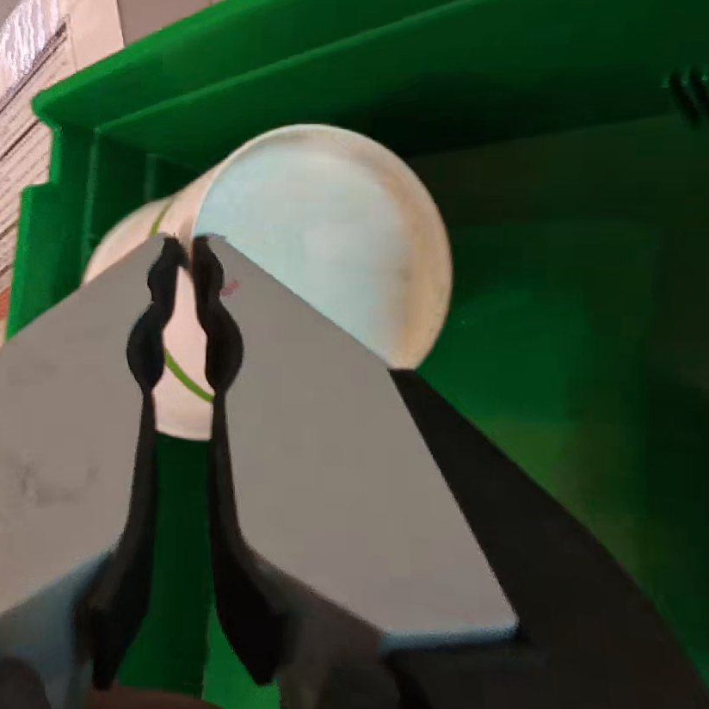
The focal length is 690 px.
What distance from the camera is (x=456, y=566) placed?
0.08m

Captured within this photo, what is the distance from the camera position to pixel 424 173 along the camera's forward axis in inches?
9.83

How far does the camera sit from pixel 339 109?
0.709 ft

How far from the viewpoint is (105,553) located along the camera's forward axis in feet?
0.23

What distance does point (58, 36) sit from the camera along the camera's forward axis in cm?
40.8

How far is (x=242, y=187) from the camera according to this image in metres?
0.15

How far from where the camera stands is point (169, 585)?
0.922ft

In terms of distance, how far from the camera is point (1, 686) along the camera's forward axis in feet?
0.18

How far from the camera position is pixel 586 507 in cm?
22.0
